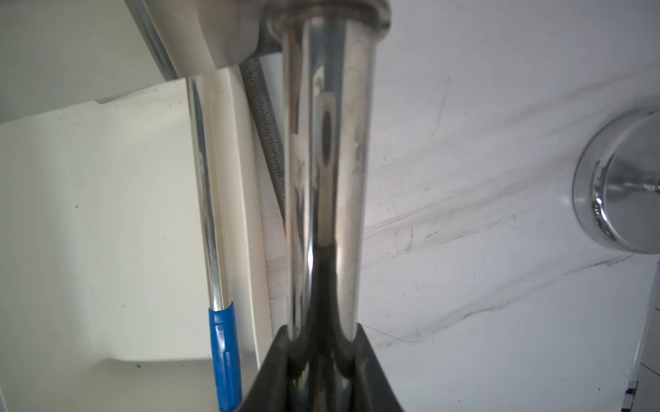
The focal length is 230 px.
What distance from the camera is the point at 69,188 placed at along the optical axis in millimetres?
261

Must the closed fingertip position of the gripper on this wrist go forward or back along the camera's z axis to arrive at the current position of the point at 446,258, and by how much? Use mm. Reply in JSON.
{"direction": "forward", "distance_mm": 178}

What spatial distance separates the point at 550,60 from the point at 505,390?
372 millimetres

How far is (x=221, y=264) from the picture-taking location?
0.205 metres

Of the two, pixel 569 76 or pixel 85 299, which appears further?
pixel 85 299

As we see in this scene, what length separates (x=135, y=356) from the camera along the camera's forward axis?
28.4 centimetres

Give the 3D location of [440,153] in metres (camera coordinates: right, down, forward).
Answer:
(0.132, -0.055, 0.257)

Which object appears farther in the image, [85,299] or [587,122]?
[85,299]

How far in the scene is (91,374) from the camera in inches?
11.08

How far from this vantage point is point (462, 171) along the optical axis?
259 mm

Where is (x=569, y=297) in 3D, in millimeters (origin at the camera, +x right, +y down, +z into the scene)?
(302, 104, 280)

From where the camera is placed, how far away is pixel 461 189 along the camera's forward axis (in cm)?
26.2

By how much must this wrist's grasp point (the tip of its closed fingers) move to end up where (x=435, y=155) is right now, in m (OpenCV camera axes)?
(0.126, -0.103, 0.162)

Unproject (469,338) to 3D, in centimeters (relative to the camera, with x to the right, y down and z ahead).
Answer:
(18.5, 15.4, 28.7)

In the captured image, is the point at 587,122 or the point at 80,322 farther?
the point at 80,322

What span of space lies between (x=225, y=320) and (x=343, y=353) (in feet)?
0.591

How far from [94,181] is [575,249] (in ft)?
1.839

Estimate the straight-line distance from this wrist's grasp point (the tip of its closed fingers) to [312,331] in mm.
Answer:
34

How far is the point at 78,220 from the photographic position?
265 millimetres

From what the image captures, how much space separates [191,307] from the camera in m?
0.275

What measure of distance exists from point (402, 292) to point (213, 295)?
0.209 metres

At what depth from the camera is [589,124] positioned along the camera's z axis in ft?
0.832

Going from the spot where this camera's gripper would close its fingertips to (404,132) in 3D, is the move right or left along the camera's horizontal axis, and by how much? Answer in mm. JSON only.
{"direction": "right", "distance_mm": 90}

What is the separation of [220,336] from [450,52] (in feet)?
1.152

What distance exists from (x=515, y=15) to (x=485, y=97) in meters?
0.079
